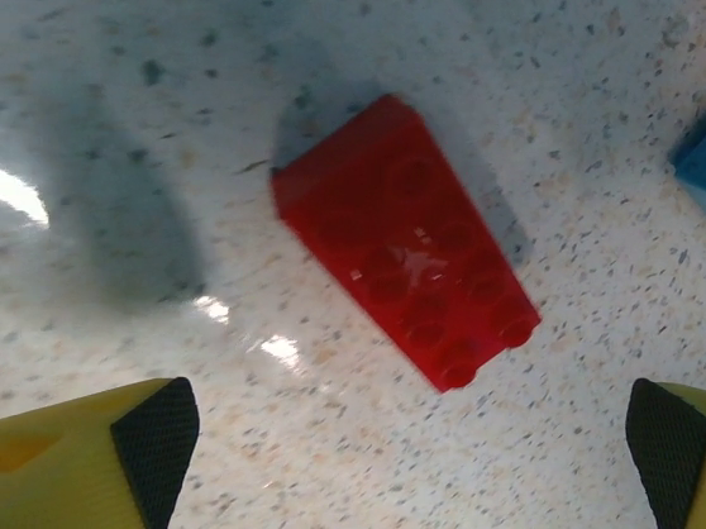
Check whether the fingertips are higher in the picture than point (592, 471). yes
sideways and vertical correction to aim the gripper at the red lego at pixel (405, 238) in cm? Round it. left by 0 cm, up by 3 cm
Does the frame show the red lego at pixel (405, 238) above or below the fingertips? above
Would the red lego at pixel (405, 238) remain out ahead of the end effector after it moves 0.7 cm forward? yes
